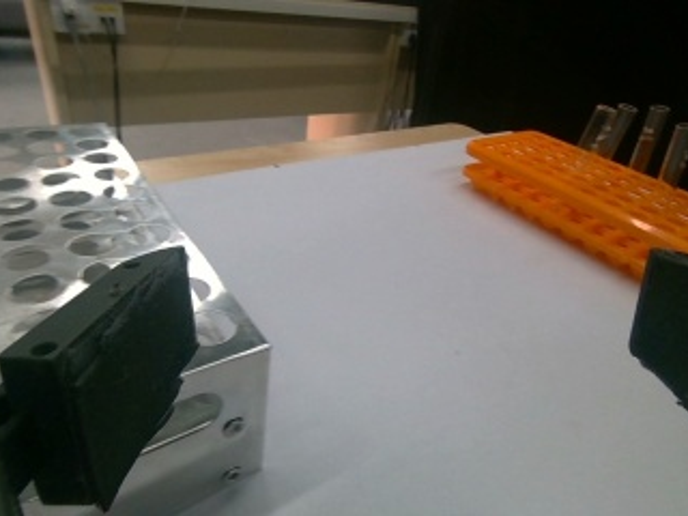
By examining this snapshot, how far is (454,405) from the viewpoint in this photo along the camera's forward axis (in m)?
0.242

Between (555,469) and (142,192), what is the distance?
0.248 metres

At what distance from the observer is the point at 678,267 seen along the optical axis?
0.081m

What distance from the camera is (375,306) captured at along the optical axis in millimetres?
303

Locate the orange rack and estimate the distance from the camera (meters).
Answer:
(607, 198), 0.387 meters

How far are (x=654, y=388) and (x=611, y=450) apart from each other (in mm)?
68

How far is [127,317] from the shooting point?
7.2 cm

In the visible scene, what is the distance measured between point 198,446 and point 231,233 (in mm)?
213

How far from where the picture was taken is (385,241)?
0.375 m

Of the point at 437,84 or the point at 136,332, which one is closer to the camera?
the point at 136,332

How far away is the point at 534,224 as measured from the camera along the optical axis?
17.25 inches

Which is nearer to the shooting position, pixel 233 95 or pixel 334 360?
pixel 334 360

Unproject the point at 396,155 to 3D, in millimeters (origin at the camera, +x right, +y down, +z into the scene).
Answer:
(63, -121, 550)

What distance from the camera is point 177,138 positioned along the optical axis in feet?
7.658

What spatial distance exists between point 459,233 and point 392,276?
102mm

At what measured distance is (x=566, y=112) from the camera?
126.1cm

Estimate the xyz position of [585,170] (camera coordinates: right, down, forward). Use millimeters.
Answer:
(234, -84, 441)
